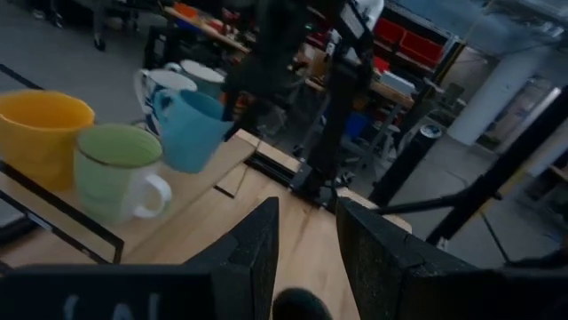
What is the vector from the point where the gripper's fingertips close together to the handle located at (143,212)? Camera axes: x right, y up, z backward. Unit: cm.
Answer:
[-17.8, -4.0, -22.9]
